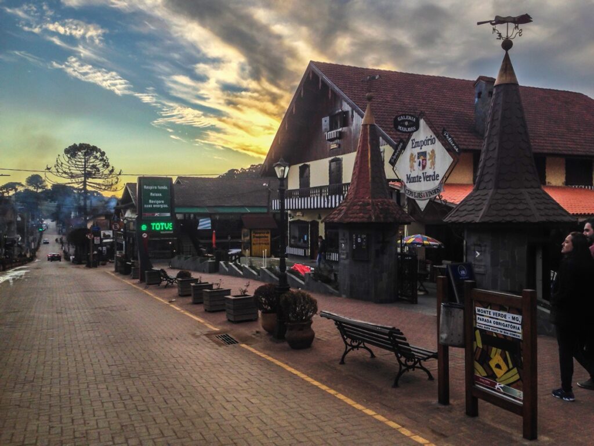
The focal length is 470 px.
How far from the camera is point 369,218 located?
1428 centimetres

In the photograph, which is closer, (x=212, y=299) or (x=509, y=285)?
(x=509, y=285)

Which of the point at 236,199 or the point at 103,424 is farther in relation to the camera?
the point at 236,199

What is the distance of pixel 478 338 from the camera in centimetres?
553

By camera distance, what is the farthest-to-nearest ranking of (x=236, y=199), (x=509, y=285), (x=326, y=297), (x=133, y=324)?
(x=236, y=199) → (x=326, y=297) → (x=133, y=324) → (x=509, y=285)

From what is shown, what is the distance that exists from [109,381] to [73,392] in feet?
1.97

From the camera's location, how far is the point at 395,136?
21.5 m

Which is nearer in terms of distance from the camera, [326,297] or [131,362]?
[131,362]

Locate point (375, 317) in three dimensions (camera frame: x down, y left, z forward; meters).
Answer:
(2.46, -2.02, 12.25)

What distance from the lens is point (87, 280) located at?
27.7 meters

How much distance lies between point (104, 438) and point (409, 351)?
13.5 ft

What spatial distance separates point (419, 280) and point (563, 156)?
11602mm

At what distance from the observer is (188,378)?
756cm

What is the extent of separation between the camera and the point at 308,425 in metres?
5.69

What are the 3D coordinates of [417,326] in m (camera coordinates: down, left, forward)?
(2.46, -2.87, 11.23)

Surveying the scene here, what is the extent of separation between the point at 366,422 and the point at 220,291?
352 inches

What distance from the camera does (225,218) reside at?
46094 millimetres

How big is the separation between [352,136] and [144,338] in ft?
60.1

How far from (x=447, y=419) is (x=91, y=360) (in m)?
6.35

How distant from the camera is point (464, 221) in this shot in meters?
10.3

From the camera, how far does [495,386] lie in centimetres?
534

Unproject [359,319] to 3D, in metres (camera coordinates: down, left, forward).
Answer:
(2.48, -1.62, 12.15)

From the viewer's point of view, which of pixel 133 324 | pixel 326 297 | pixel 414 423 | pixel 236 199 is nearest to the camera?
pixel 414 423
